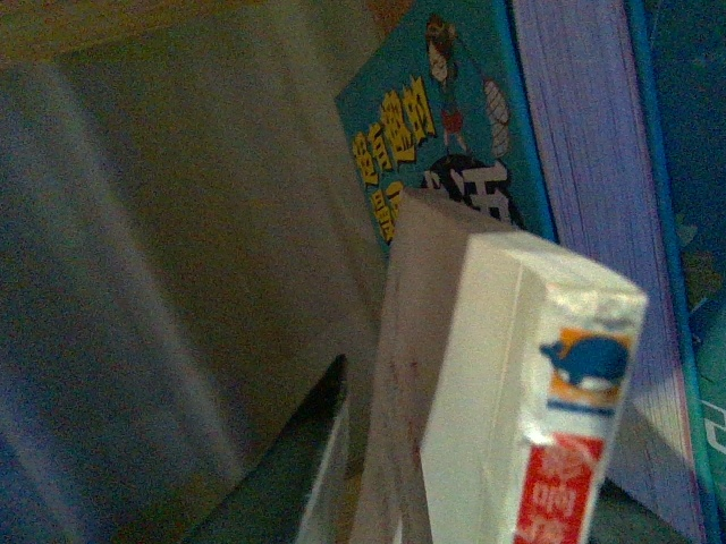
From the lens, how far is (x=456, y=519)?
0.070 metres

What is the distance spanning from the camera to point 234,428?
0.413 meters

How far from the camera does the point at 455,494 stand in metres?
0.072

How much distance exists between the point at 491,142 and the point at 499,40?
0.025 m

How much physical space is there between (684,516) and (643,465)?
0.092 feet

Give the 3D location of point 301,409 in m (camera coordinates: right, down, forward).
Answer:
(-0.011, 0.024, 0.081)

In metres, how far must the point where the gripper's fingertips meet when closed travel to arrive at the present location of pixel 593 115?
0.078

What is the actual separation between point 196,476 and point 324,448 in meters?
0.403

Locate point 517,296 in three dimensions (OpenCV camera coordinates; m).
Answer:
(0.021, 0.002, 0.062)

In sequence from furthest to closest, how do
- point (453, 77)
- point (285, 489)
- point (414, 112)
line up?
point (414, 112) > point (453, 77) > point (285, 489)

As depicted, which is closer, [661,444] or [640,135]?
[640,135]

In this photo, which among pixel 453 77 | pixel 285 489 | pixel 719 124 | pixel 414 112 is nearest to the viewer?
pixel 285 489

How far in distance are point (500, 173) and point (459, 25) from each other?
39 mm

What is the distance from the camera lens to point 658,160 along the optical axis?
0.115 metres

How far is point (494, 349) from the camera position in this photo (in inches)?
2.60

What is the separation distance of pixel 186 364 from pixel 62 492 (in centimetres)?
14.7

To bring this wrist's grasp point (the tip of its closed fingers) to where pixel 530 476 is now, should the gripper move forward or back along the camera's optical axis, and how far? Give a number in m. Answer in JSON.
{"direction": "back", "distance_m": 0.044}

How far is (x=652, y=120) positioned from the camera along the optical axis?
0.112 meters

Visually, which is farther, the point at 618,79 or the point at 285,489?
the point at 618,79

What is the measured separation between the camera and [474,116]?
4.77 inches

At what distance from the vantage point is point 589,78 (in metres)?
0.107

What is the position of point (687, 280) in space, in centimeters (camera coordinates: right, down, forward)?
(9.0, 0.1, 12.4)

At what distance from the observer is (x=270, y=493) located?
63 mm

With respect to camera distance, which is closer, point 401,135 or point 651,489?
point 651,489

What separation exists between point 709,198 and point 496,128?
0.179 feet

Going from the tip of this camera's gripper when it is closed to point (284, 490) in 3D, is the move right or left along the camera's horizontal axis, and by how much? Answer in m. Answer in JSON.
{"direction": "left", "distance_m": 0.020}

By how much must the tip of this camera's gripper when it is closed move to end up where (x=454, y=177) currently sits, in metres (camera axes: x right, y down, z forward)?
(0.021, -0.054, 0.043)
